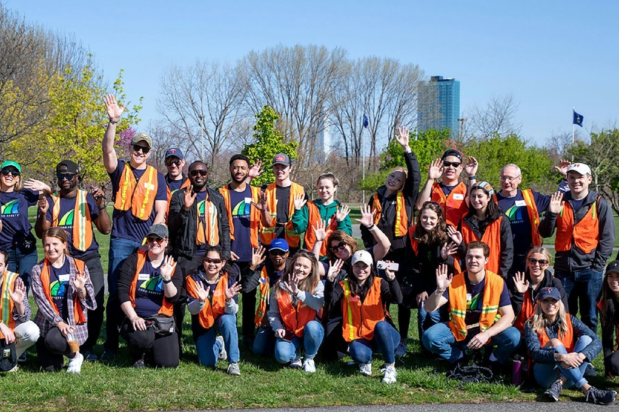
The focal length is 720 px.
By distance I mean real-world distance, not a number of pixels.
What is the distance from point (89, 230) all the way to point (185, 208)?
3.17ft

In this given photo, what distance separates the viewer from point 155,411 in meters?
5.40

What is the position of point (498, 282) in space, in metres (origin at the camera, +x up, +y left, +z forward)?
(-0.69, -1.70, 6.66)

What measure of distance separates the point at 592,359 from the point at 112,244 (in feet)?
14.7

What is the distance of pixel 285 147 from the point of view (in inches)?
1224

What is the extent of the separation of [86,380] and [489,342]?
3578 mm

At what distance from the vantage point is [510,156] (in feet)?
127

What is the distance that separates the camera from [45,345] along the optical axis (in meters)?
6.33

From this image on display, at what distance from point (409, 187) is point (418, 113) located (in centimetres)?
6142

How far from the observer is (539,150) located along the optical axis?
45030 mm

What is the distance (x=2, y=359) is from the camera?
616cm

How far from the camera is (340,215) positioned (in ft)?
24.3

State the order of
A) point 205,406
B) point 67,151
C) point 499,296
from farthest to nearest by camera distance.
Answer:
point 67,151, point 499,296, point 205,406

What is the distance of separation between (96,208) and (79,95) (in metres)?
23.5

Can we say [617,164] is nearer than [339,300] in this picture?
No

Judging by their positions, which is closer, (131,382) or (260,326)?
(131,382)

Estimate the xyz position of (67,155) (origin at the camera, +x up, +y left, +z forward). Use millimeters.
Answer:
(2032, 9652, 28106)

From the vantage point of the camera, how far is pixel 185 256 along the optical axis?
716 cm

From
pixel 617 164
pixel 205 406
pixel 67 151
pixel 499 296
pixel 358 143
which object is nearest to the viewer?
pixel 205 406

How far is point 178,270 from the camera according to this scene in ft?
22.4

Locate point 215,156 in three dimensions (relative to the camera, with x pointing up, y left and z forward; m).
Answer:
(3.55, 6.69, 51.13)

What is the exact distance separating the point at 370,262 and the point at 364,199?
5118 cm

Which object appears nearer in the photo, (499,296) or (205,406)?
(205,406)
